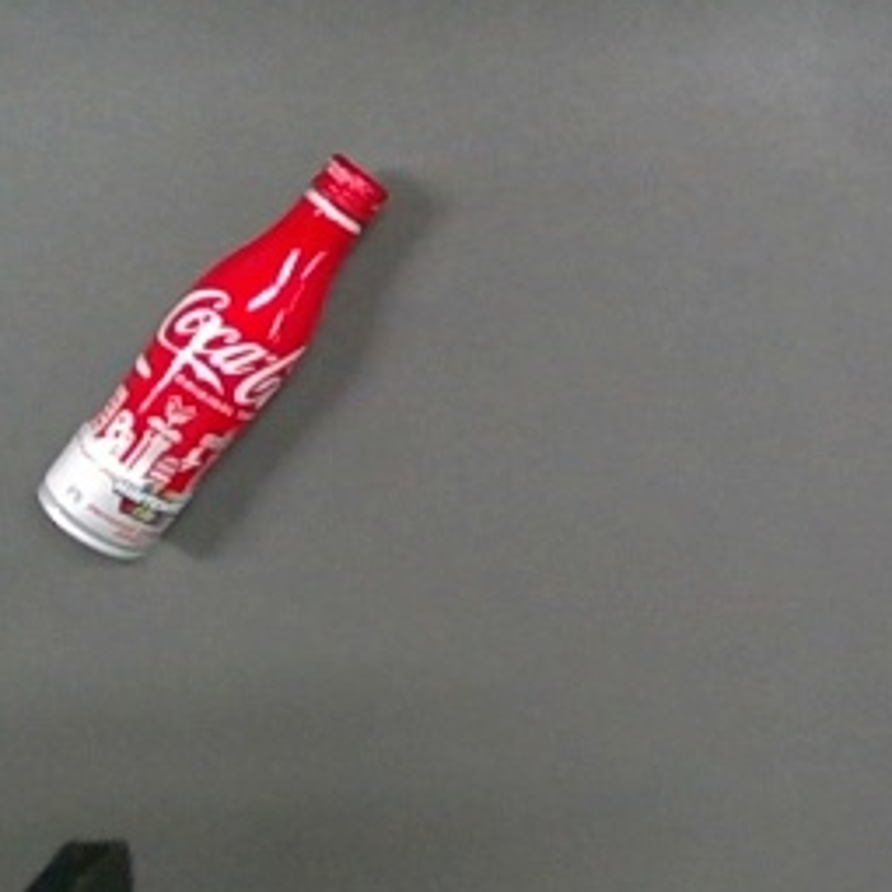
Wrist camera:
Input: Determine the physical width of the red bottle near (229, 341).
Output: 2.1 inches
Input: Tell me the distance from the camera to the red bottle near (229, 341).
Output: 20.9 inches.
Input: How long is the red bottle near (229, 341), as best you can tell?
Output: I'd say 7.6 inches.
